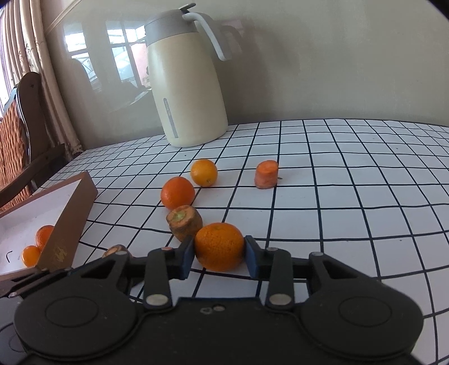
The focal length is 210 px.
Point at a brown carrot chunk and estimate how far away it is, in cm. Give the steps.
Location: (265, 179)
Edges: (265, 188), (267, 160)
Size in pixels = sqrt((267 - 265)^2 + (188 - 160)^2) = 28 px
Physical size ≈ 3.2 cm
Distance from the camera = focal length * physical size / size in pixels = 210 * 3.2 / 28 = 24.0 cm
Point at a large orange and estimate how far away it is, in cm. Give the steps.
Location: (219, 242)
Edges: (219, 222), (219, 271)
Size in pixels = 271 - 222 = 49 px
Physical size ≈ 3.1 cm
Distance from the camera = focal length * physical size / size in pixels = 210 * 3.1 / 49 = 13.3 cm
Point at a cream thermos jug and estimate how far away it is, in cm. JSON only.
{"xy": [181, 70], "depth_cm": 31.6}
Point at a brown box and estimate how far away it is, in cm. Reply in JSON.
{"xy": [47, 210], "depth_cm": 30.9}
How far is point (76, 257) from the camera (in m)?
0.203
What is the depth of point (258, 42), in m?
0.358
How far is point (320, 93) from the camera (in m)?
0.382
